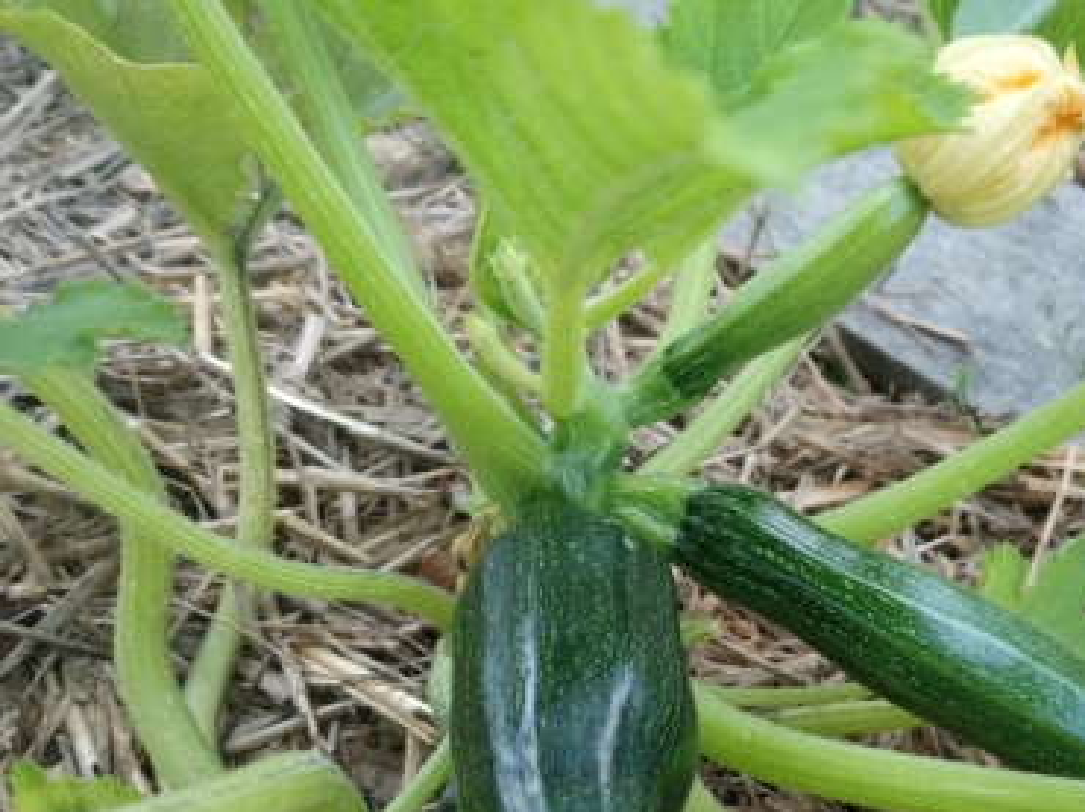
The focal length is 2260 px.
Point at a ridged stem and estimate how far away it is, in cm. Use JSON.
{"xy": [247, 491], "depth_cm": 65.9}
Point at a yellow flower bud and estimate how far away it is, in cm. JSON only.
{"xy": [1001, 130], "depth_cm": 58.0}
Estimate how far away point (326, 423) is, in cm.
76.7
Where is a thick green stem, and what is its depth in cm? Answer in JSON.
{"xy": [153, 640], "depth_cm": 61.9}
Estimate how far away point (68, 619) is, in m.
0.689
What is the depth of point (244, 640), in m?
0.693
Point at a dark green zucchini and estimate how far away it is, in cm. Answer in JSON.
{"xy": [931, 643], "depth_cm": 58.0}
